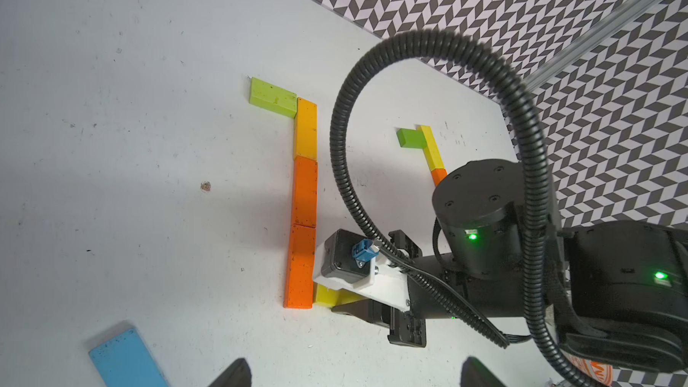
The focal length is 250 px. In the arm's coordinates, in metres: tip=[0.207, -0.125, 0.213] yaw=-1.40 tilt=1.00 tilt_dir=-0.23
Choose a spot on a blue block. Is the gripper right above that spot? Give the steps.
Blue block: pixel (126, 366)
Spot straight below the gripper: (238, 348)
Gap right in the picture ≈ -0.084 m
Gap up in the picture ≈ -0.011 m
Picture right, in the arm's axes = (cos(yaw), sin(yaw)) = (cos(-1.40), sin(-1.40)) = (0.170, -0.985)
Picture up, in the arm's axes = (-sin(yaw), cos(yaw)) = (0.985, 0.170)
Move = gap right * picture right + gap up * picture up = -0.084 * (0.170, -0.985) + (-0.011) * (0.985, 0.170) = (-0.025, 0.081) m
Target = tip + move = (0.207, -0.125) + (-0.025, 0.081) = (0.182, -0.044) m
Distance to move = sqrt((-0.025)^2 + 0.081^2) = 0.085 m
Lined up (within 0.02 m)? 0.085 >= 0.02, so no
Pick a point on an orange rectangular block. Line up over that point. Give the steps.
Orange rectangular block: pixel (301, 250)
Spot straight below the gripper: (238, 348)
Gap right in the picture ≈ 0.052 m
Gap up in the picture ≈ 0.097 m
Picture right, in the arm's axes = (cos(yaw), sin(yaw)) = (cos(-1.40), sin(-1.40)) = (0.170, -0.985)
Picture up, in the arm's axes = (-sin(yaw), cos(yaw)) = (0.985, 0.170)
Move = gap right * picture right + gap up * picture up = 0.052 * (0.170, -0.985) + 0.097 * (0.985, 0.170) = (0.104, -0.035) m
Target = tip + move = (0.207, -0.125) + (0.104, -0.035) = (0.311, -0.160) m
Distance to move = sqrt(0.104^2 + (-0.035)^2) = 0.110 m
Lined up already (within 0.02 m)? 0.110 >= 0.02, so no
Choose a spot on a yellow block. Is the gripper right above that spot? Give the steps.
Yellow block: pixel (306, 117)
Spot straight below the gripper: (238, 348)
Gap right in the picture ≈ 0.044 m
Gap up in the picture ≈ 0.277 m
Picture right, in the arm's axes = (cos(yaw), sin(yaw)) = (cos(-1.40), sin(-1.40)) = (0.170, -0.985)
Picture up, in the arm's axes = (-sin(yaw), cos(yaw)) = (0.985, 0.170)
Move = gap right * picture right + gap up * picture up = 0.044 * (0.170, -0.985) + 0.277 * (0.985, 0.170) = (0.280, 0.004) m
Target = tip + move = (0.207, -0.125) + (0.280, 0.004) = (0.487, -0.121) m
Distance to move = sqrt(0.280^2 + 0.004^2) = 0.280 m
Lined up (within 0.02 m)? 0.280 >= 0.02, so no
